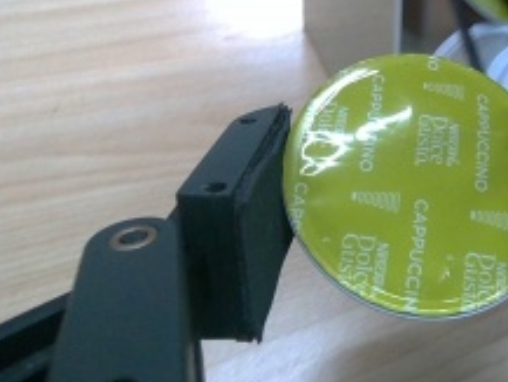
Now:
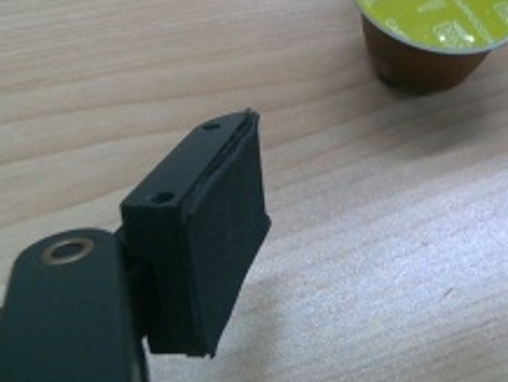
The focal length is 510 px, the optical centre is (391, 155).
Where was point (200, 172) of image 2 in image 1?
on the gripper
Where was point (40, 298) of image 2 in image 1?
on the gripper
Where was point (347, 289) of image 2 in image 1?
out of view
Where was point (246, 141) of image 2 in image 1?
on the gripper
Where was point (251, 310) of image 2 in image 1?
out of view
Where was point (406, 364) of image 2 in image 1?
out of view
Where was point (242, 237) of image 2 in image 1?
on the gripper
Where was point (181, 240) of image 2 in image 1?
on the gripper
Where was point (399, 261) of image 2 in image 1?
out of view
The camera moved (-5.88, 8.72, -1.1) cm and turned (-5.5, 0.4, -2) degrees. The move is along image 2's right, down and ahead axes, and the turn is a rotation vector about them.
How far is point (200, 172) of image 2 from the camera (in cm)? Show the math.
Same point in image 1: it moves with the camera, so can't triangulate
Depth: about 7.7 cm
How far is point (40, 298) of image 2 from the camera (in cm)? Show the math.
Same point in image 1: it moves with the camera, so can't triangulate
Depth: about 5.9 cm
